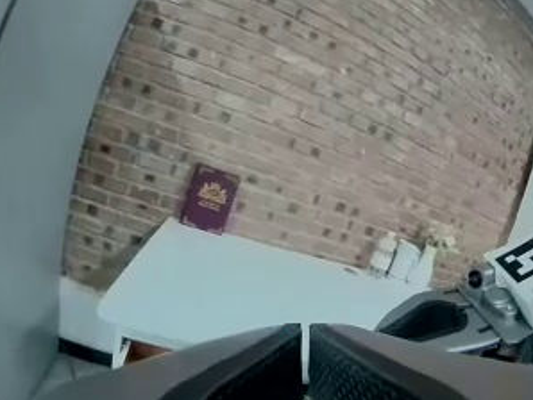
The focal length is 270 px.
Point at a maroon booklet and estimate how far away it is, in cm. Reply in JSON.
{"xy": [208, 206], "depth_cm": 90.2}
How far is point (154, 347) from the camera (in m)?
0.50
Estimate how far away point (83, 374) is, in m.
0.79
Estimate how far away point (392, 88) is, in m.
1.05
